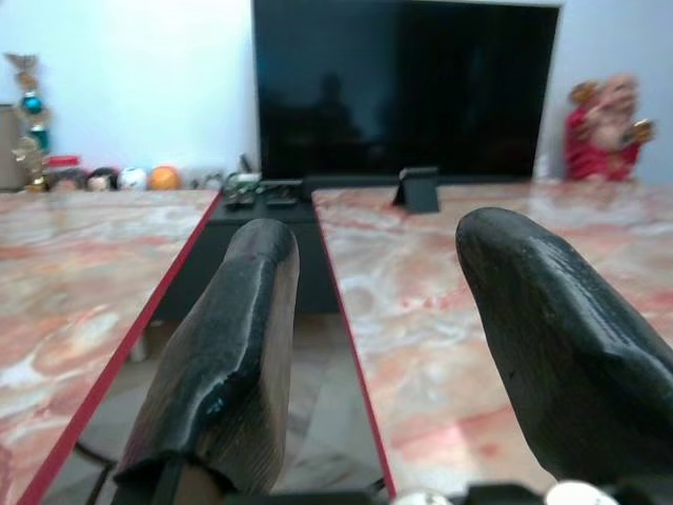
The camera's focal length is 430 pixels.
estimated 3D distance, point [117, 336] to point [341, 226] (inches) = 14.9
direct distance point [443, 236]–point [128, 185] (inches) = 47.9
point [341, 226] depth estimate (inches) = 26.2
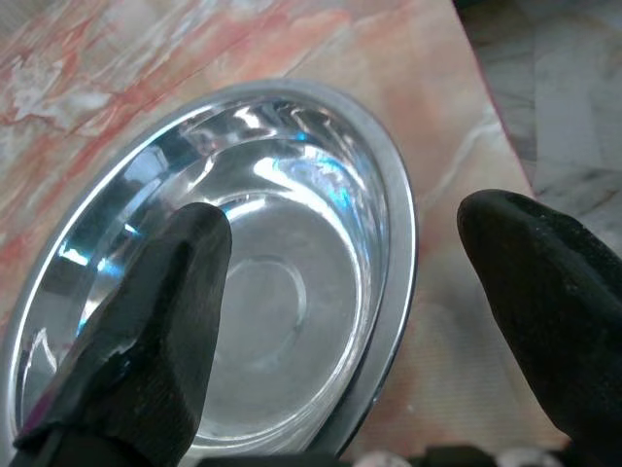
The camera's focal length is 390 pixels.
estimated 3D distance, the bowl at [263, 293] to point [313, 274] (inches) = 0.9
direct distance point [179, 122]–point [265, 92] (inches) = 1.6
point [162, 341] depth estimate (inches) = 2.3
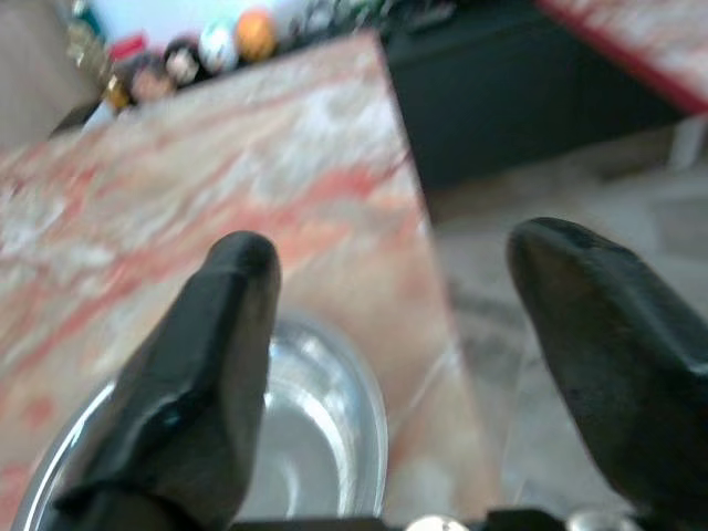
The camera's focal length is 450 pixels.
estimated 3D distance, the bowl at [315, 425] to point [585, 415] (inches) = 6.1
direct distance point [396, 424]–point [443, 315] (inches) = 2.6
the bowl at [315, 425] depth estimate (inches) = 8.3
